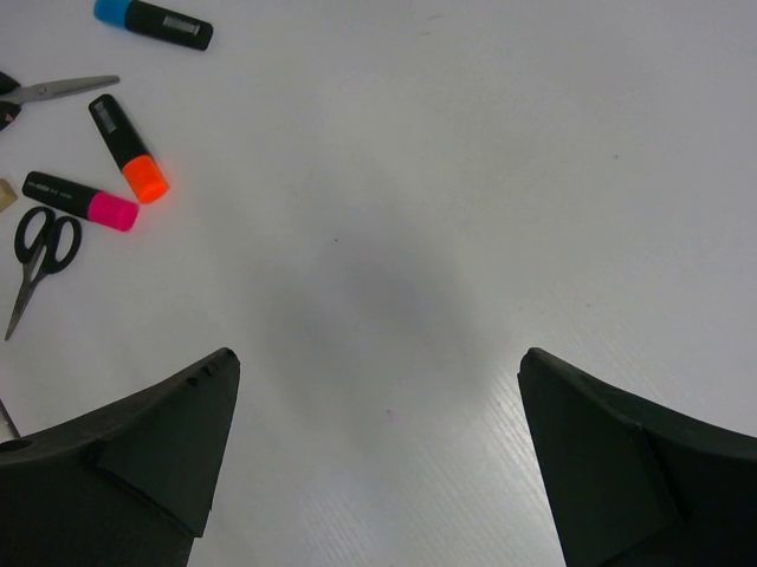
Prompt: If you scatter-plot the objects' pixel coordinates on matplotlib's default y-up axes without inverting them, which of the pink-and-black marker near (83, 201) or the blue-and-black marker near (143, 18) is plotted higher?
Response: The pink-and-black marker

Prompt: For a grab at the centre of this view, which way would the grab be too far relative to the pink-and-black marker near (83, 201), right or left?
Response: Right

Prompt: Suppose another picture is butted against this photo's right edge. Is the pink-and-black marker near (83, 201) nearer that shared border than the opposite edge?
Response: No

